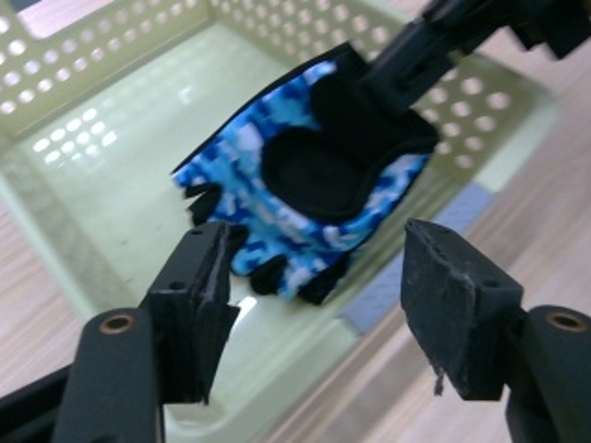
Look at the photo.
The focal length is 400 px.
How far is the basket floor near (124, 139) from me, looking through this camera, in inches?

11.3 inches

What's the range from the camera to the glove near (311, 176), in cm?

18.9 centimeters

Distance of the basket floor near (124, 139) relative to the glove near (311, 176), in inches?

6.7 inches

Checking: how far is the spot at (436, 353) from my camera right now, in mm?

83 millimeters

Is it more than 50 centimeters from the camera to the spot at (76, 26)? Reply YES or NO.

NO

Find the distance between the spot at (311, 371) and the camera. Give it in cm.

12.2 centimeters

